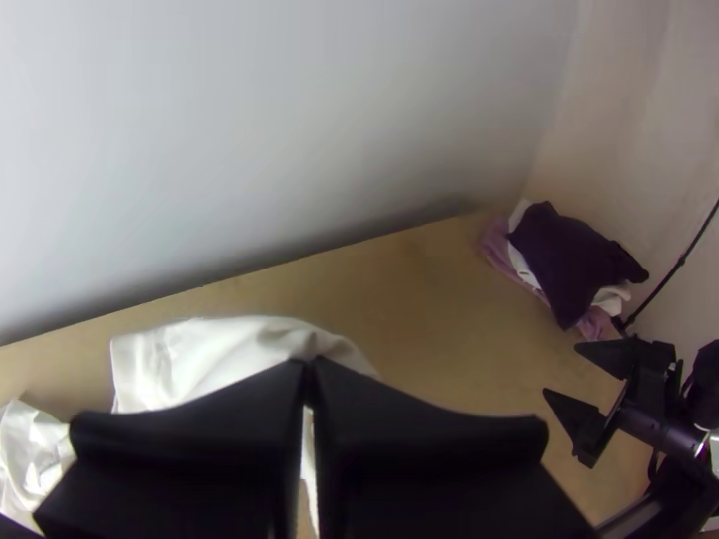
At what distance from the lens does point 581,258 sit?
0.494m

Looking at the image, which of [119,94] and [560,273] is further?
[560,273]

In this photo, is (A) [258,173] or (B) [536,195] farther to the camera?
(B) [536,195]

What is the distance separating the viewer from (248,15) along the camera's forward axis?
0.338m

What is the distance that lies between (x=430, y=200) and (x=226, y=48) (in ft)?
1.856

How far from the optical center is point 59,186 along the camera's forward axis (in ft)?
1.126

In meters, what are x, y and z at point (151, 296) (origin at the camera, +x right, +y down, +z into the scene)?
(-0.393, 0.052, 0.568)

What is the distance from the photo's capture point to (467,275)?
0.575 m

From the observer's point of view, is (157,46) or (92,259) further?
(92,259)

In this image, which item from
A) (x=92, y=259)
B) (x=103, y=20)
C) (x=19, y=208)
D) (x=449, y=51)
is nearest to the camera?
(x=103, y=20)

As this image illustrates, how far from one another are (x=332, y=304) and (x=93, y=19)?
0.513 metres

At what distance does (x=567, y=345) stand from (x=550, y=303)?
7.9 cm

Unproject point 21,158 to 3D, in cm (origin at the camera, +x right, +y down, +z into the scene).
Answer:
(-45.1, -16.1, 27.9)

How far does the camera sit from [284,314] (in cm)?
47.0

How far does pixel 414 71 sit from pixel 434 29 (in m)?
0.089

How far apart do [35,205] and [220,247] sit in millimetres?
339

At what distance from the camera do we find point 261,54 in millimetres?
387

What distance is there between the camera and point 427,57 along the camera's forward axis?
1.686ft

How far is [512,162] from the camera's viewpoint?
0.872 meters

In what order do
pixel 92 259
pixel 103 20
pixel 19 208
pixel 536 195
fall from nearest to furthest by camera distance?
pixel 103 20, pixel 19 208, pixel 92 259, pixel 536 195

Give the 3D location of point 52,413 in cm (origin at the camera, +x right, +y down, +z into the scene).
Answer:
(-39.9, 19.6, 29.0)

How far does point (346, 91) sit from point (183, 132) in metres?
0.257

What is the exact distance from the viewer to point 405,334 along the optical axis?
0.477 metres
